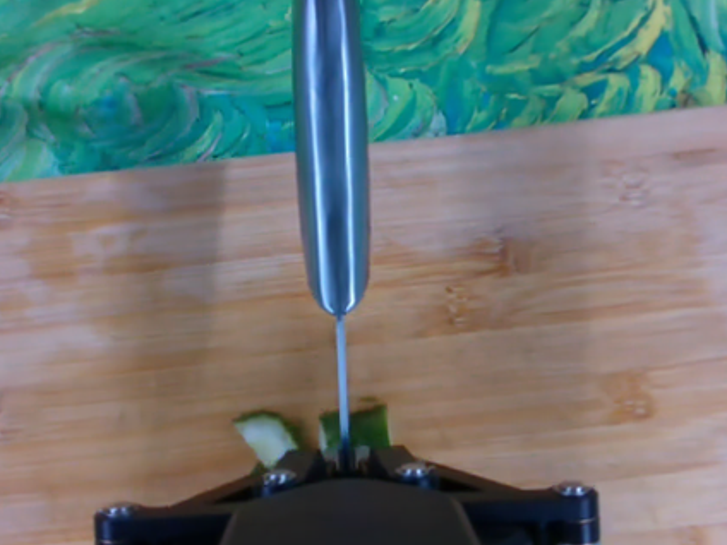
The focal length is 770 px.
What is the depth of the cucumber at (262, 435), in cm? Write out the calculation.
Actual size ~ 1.7 cm
Opposite edges: (248, 446), (285, 420)
Apparent size = sqrt((285 - 248)**2 + (446 - 420)**2) = 45 px
Distance from the camera = focal length * actual size / apparent size = 770 * 1.7 / 45 = 29.1 cm
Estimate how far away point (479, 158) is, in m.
0.31
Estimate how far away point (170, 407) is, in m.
0.30
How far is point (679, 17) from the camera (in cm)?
33.6
